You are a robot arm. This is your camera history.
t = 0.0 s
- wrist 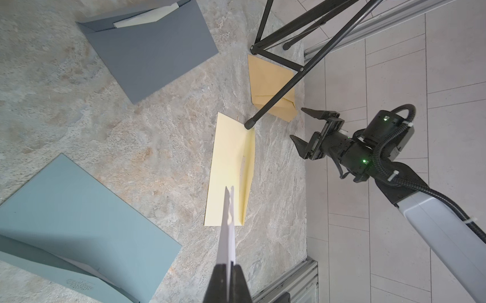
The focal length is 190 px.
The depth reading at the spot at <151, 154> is 29 centimetres.
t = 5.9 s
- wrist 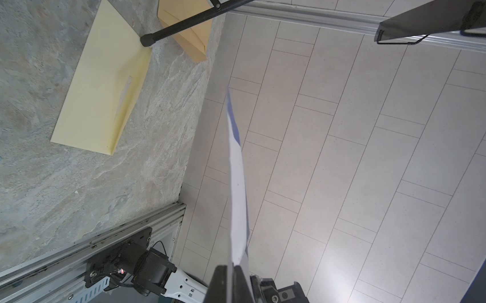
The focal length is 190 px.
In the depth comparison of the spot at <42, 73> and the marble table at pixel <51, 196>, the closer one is the spot at <42, 73>.
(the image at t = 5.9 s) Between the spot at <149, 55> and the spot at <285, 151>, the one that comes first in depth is the spot at <149, 55>.
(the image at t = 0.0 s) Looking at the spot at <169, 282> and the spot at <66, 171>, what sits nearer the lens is the spot at <66, 171>.
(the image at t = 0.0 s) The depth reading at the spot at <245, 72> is 47 centimetres.
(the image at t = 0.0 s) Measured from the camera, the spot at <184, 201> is 33 centimetres away.
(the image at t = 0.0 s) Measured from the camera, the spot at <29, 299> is 18 centimetres away.
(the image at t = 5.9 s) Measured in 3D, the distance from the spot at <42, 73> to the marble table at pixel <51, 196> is 18 centimetres.
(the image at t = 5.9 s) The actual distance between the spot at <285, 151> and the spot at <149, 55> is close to 48 centimetres.
